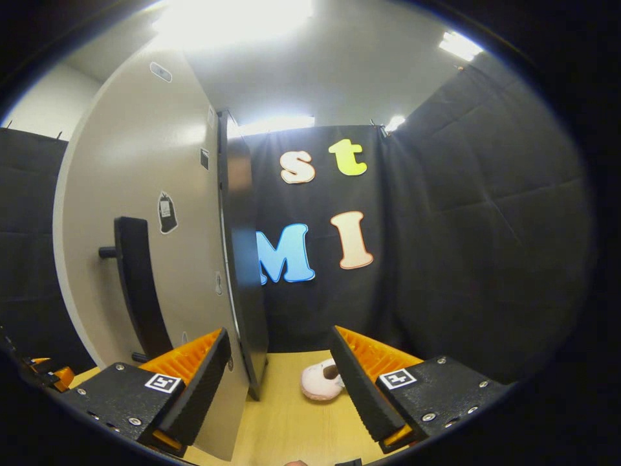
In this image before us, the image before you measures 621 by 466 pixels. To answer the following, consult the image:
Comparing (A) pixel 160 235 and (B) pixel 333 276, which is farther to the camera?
(B) pixel 333 276

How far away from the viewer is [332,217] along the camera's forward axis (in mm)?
994

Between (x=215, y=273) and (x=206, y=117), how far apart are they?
34.3 centimetres

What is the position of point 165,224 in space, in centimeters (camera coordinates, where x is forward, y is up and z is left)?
(18.4, 1.2, 15.6)

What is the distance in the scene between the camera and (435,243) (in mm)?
731

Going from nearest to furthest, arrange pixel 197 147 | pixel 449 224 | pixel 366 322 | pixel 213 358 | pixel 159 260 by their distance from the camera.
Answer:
pixel 213 358, pixel 159 260, pixel 197 147, pixel 449 224, pixel 366 322

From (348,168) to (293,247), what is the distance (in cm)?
57.2

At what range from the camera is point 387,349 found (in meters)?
0.098

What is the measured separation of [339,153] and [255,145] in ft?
1.645

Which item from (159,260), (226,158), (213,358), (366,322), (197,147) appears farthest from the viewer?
(366,322)

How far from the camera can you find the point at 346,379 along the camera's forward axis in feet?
0.307

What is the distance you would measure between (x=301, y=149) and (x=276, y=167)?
0.204 m

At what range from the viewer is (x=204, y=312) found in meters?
0.244

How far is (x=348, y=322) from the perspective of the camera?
0.885 meters

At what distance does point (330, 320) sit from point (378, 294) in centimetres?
26.3

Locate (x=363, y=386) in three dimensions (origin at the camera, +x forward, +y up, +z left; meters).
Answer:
(0.070, -0.081, -0.029)

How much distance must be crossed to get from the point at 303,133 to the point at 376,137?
1.516ft

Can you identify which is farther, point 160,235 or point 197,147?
point 197,147

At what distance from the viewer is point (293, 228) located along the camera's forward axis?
96.9 cm

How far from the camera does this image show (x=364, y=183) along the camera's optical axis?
104.8 cm

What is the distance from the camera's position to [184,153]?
0.760 feet

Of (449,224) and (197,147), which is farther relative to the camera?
(449,224)

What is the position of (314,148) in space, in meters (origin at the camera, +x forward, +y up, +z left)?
(1.110, 0.552, -0.040)
